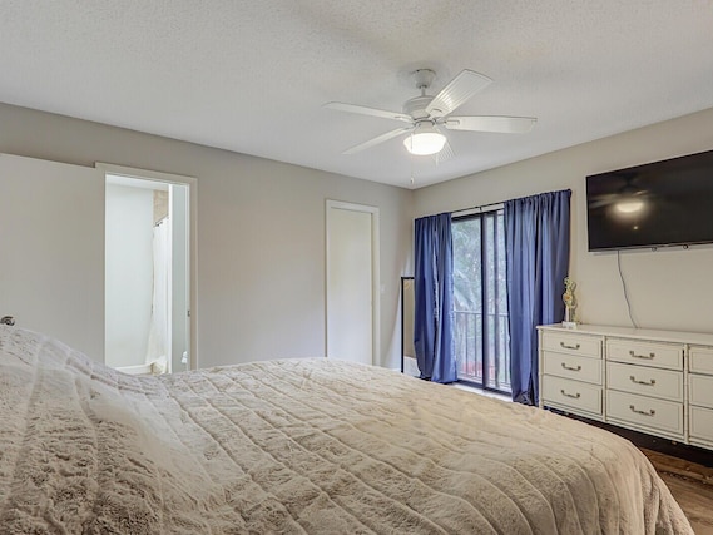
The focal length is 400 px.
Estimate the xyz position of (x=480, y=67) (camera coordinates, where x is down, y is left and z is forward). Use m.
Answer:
(-1.18, -0.74, 2.35)

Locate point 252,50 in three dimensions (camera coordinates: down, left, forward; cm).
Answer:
(-117, 56, 220)

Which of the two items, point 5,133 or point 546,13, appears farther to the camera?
point 5,133

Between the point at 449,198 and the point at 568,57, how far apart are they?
2833mm

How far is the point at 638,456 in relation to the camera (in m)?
1.38

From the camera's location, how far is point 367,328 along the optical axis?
5.15 metres

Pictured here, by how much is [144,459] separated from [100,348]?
106 inches

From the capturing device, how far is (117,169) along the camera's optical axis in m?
3.32

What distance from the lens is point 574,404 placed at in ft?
10.8

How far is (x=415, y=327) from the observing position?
5.24m

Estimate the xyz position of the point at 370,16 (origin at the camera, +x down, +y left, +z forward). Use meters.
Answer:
(-1.19, -0.07, 1.90)

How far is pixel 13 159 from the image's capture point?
2.83 meters

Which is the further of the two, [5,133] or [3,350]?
[5,133]

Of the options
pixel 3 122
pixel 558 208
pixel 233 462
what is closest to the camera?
pixel 233 462

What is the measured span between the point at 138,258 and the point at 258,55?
3.96 meters

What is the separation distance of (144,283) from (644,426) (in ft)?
18.1

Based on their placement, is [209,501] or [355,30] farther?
[355,30]

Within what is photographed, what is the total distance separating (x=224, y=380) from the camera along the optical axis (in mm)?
2101

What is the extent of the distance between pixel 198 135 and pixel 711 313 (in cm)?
430

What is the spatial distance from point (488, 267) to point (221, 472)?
4.02 meters

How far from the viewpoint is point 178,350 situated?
4.11 metres

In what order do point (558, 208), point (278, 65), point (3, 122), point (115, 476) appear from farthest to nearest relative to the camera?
point (558, 208), point (3, 122), point (278, 65), point (115, 476)

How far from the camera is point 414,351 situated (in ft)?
17.4
